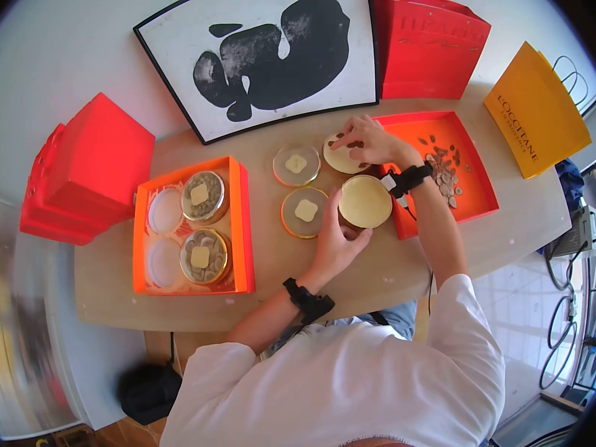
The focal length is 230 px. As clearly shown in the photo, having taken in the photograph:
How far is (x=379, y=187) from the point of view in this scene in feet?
1.458

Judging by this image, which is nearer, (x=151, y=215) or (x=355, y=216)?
(x=355, y=216)

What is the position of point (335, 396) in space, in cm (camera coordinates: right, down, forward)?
(4.4, 18.4, 19.2)

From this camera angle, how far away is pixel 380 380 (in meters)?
0.208

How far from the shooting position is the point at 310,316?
418 mm

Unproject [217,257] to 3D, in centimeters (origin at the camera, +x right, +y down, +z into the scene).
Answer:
(-15.4, 6.6, 41.9)

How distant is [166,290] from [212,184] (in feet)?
0.860

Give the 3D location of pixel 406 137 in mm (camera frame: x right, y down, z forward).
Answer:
(281, -221, 512)

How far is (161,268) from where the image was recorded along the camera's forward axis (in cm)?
47.5

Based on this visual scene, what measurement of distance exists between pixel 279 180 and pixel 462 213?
449mm

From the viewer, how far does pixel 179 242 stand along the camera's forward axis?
18.40 inches

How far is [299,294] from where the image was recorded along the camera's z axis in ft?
1.298

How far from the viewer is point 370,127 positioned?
40.1cm

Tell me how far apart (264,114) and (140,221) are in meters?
0.414

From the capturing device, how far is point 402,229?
1.380ft

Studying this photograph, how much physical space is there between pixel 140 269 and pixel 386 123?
0.723 metres

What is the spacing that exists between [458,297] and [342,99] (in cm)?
50.4

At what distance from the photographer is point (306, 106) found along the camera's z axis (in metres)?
0.525

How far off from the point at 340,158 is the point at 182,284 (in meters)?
0.442
